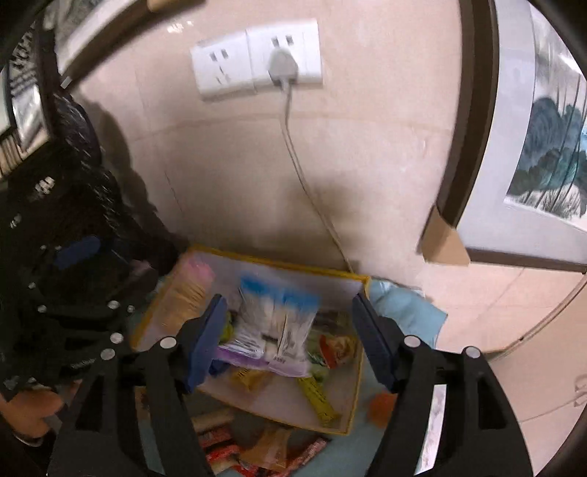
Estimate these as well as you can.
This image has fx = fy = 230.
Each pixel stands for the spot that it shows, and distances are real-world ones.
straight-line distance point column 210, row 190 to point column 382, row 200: 29.0 cm
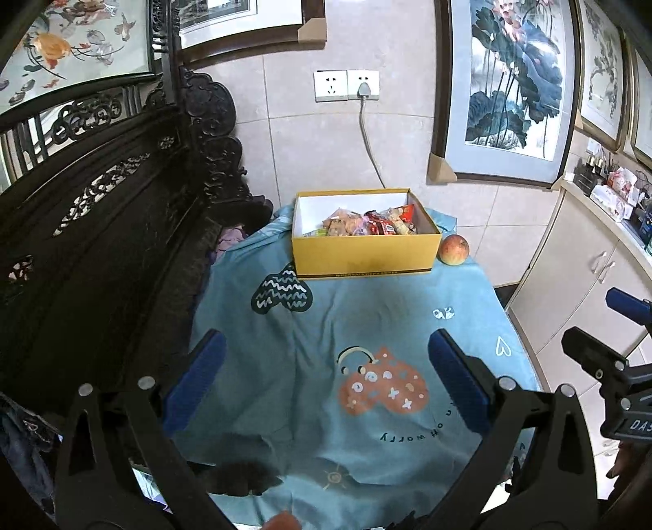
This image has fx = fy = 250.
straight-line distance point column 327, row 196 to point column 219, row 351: 62.3 cm
